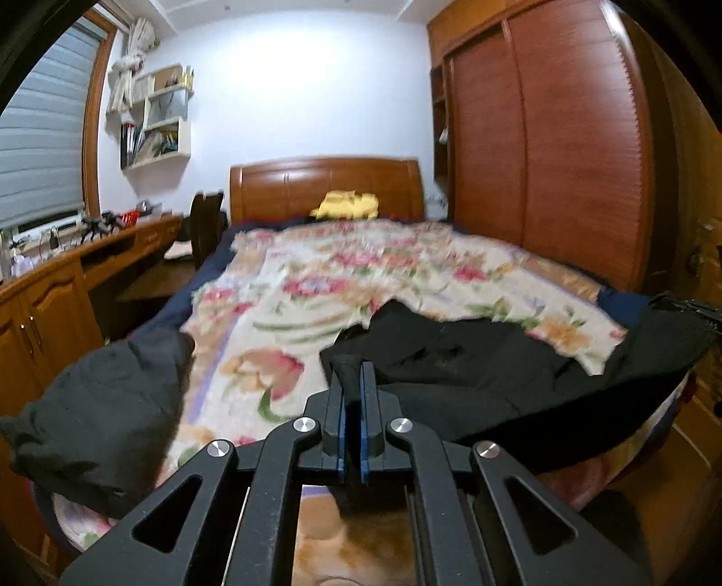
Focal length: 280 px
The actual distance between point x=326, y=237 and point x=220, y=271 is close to sixty-six centimetres.
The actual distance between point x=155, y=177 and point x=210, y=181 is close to forty-nine centimetres.
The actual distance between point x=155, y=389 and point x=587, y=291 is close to one hundred seven centimetres.
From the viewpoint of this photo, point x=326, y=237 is one hundred fifty-one centimetres away.
